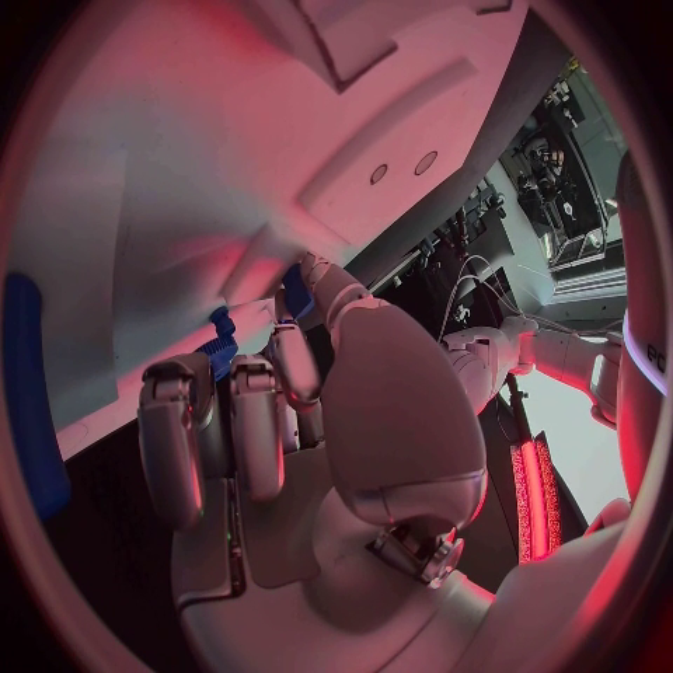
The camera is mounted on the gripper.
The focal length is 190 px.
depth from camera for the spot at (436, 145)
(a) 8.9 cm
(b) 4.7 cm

(a)

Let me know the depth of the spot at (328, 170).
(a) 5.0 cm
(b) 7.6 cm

(b)

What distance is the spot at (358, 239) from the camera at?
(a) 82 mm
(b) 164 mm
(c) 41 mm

(b)

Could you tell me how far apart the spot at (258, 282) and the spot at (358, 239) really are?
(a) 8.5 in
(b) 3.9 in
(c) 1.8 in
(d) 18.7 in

(b)

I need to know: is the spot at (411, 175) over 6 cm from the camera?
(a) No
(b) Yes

(b)

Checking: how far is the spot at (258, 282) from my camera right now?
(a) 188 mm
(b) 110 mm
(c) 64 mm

(b)

